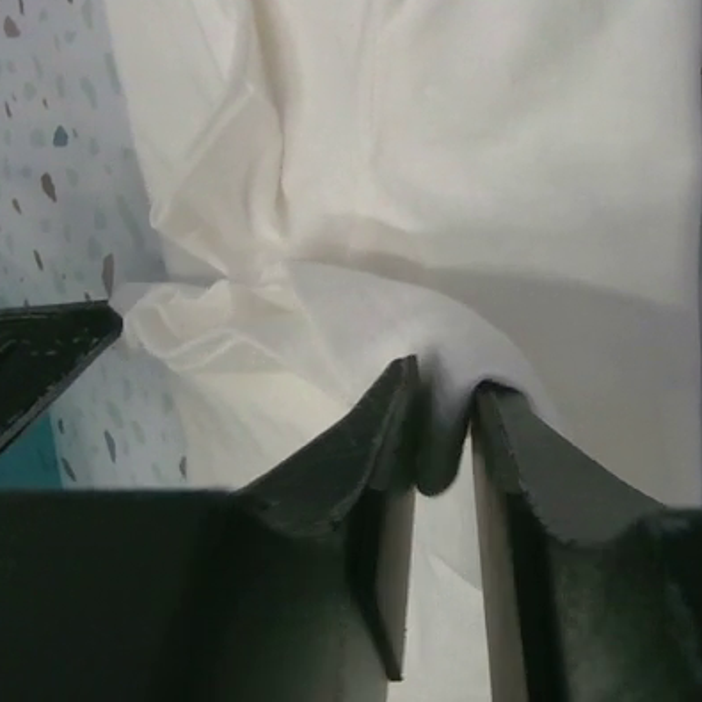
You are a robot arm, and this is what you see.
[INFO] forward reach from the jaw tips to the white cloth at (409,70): 0.083 m.
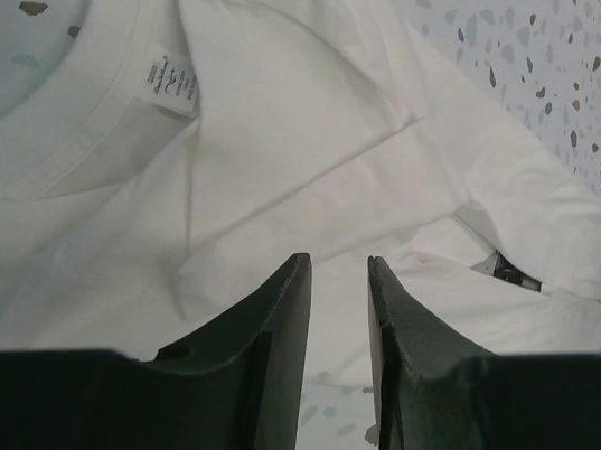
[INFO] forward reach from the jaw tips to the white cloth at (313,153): 0.109 m.
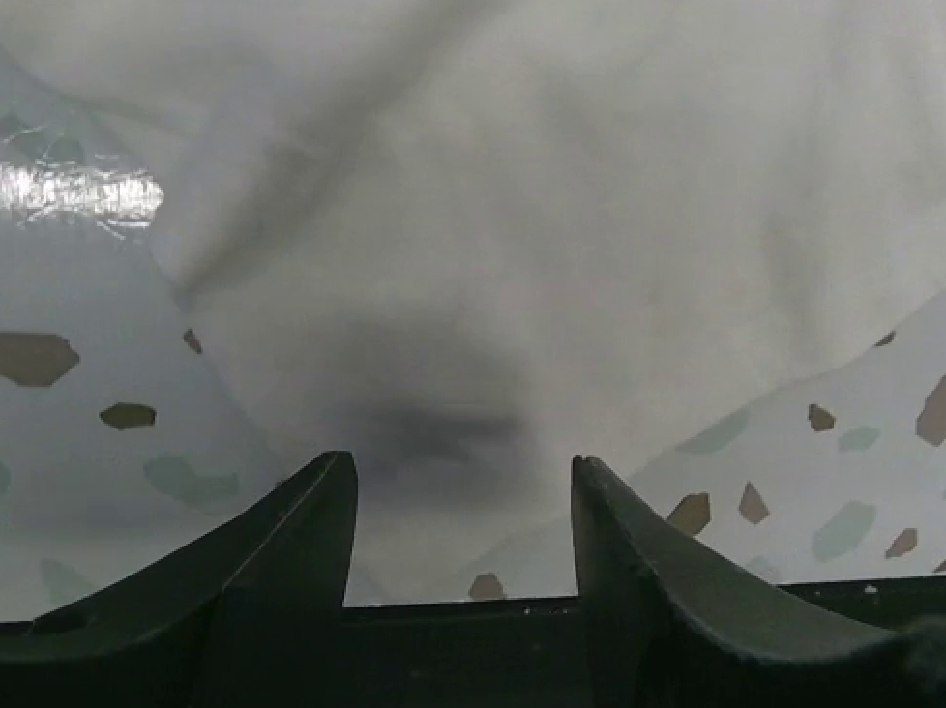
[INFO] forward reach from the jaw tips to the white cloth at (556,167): 0.047 m.
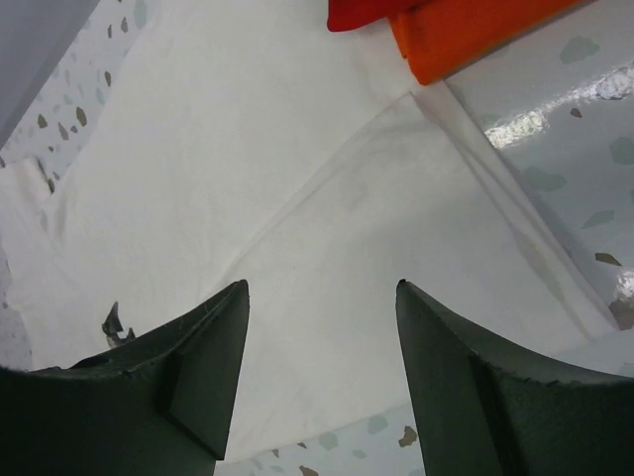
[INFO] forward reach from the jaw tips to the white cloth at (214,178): 0.144 m.
